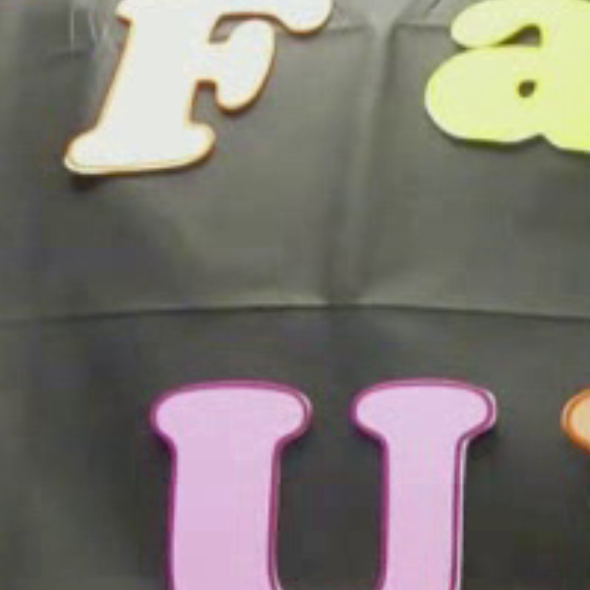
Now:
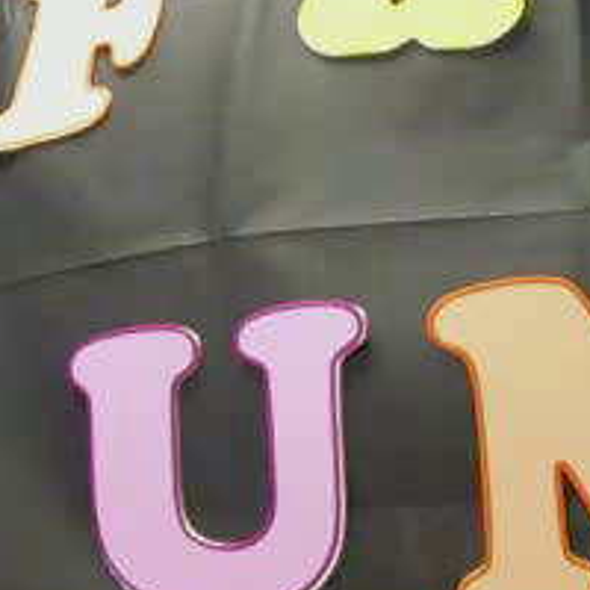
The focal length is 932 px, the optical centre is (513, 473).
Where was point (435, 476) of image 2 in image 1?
[551, 561]
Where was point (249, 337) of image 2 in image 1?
[368, 408]
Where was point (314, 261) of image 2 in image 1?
[436, 339]
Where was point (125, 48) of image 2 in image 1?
[231, 89]
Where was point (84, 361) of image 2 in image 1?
[171, 409]
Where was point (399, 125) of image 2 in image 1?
[522, 217]
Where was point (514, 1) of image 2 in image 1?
out of view
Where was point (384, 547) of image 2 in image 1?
out of view
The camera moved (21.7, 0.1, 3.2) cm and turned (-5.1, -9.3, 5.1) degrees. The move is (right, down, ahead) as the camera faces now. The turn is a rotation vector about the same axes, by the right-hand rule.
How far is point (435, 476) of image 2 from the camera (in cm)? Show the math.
Same point in image 1: (551, 561)
Lens distortion: too large to triangulate
Depth by eye ≈ 72.3 cm
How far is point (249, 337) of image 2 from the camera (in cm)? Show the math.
Same point in image 1: (368, 408)
Lens distortion: too large to triangulate
Depth by eye ≈ 76.9 cm
